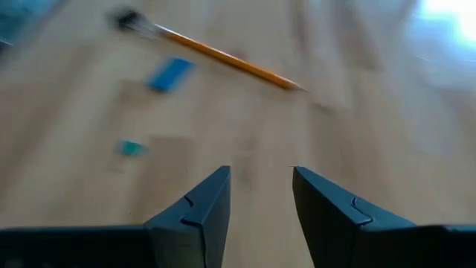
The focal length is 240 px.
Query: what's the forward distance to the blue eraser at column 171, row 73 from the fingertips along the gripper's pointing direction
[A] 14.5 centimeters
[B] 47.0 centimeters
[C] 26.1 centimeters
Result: A
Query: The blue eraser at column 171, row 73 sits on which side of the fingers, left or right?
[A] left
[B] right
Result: A
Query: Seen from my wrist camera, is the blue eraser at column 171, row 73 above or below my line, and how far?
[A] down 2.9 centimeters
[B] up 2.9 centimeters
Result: B
